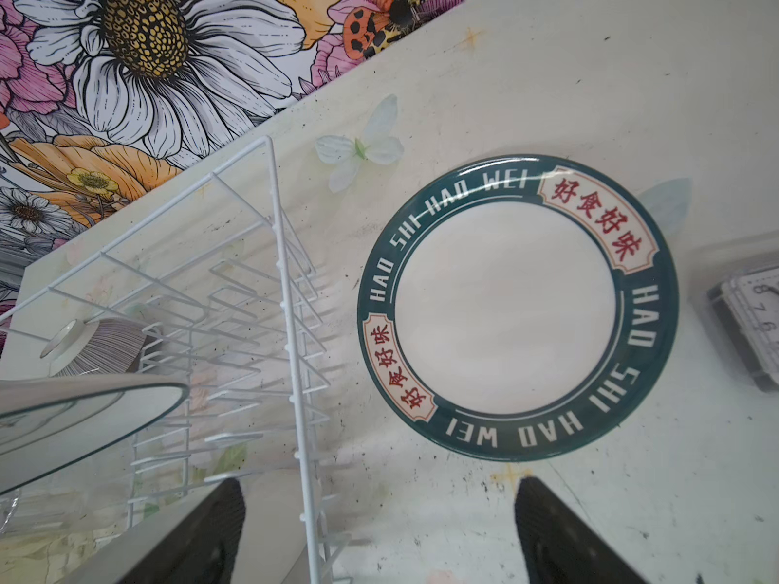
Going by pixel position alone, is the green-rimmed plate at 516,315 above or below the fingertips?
above
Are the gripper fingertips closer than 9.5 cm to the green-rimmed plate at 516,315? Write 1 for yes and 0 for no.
0
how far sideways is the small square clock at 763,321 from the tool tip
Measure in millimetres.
right 197
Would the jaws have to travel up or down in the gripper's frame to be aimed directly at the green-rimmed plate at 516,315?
down
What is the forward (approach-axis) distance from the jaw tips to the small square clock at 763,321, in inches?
3.2
